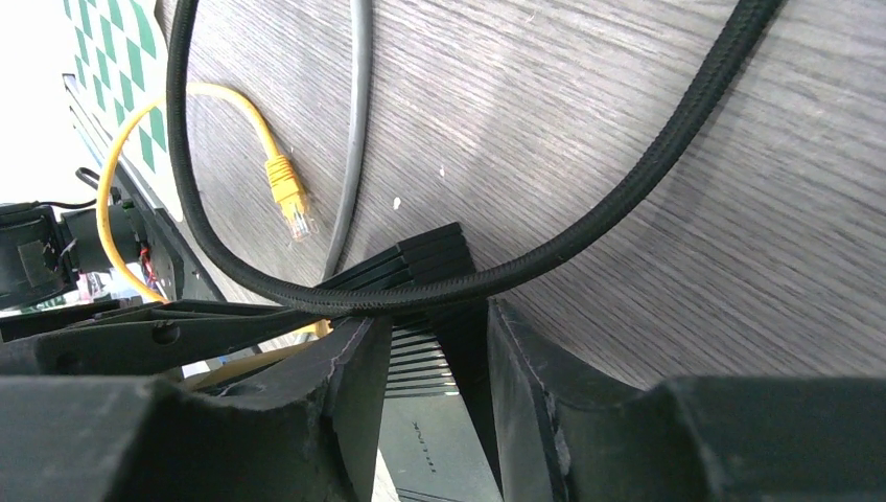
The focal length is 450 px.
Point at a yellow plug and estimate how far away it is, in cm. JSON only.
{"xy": [287, 190], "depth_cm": 21.8}
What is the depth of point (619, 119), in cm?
11.0
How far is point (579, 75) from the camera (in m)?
0.11
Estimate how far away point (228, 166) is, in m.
0.29
